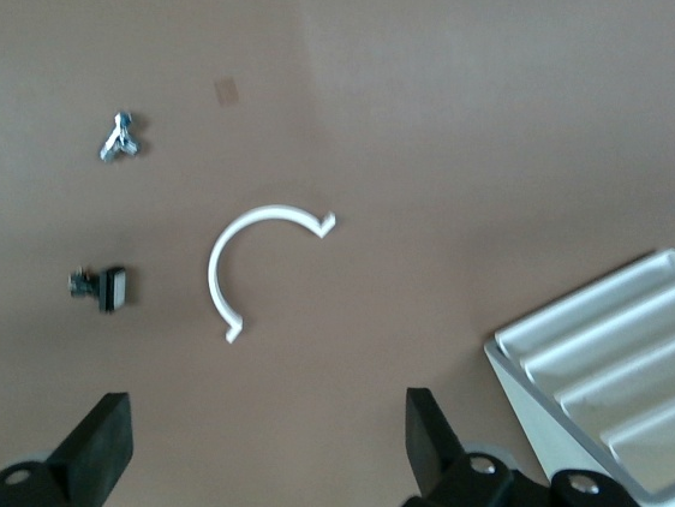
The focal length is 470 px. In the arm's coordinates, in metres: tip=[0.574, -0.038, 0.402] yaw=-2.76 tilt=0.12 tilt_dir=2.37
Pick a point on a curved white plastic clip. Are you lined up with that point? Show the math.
Curved white plastic clip: pixel (276, 212)
Where the gripper would land: (274, 209)
Error right in the picture ≈ 0.003 m
Error up in the picture ≈ -0.002 m
Picture right, in the arm's axes = (cos(yaw), sin(yaw)) = (cos(-2.76), sin(-2.76)) = (-0.928, -0.372)
Picture up, in the arm's axes = (-sin(yaw), cos(yaw)) = (0.372, -0.928)
Move = error right × picture right + error up × picture up = 0.003 × (-0.928, -0.372) + (-0.002) × (0.372, -0.928) = (-0.004, 0.001) m
New position = tip + move = (0.574, -0.038) + (-0.004, 0.001) = (0.570, -0.037) m
Length of the move = √((-0.004)² + 0.001²) = 0.004 m
Lined up (within 0.02 m)? 0.004 < 0.02, so yes
